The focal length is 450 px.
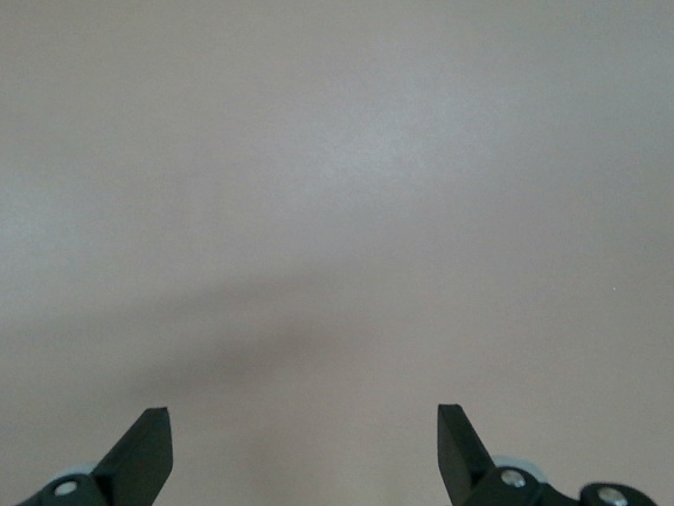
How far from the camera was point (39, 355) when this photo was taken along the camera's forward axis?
639 millimetres

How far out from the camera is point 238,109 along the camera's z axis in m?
0.608

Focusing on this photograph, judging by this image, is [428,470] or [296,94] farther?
[428,470]

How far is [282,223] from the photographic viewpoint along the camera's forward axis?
627mm

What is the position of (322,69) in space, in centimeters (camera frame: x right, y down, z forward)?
(-1.9, -24.7, 60.5)

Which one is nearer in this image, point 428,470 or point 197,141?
point 197,141

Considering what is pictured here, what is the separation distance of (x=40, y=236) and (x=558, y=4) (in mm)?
776

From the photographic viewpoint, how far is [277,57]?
1.973ft

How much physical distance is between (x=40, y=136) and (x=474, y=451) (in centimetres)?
68.8

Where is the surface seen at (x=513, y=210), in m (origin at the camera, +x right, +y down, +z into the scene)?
(0.247, -0.059, 0.632)

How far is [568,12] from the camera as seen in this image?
602 millimetres

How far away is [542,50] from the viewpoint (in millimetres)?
608

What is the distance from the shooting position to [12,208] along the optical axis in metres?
0.615

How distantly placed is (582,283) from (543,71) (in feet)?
0.986

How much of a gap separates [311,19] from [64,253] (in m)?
0.465

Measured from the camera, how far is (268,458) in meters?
0.663

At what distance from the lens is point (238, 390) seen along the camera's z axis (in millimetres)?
651

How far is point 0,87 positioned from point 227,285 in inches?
15.84

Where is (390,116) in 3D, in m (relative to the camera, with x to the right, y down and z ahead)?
(0.073, -0.186, 0.614)

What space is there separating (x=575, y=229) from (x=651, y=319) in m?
0.178
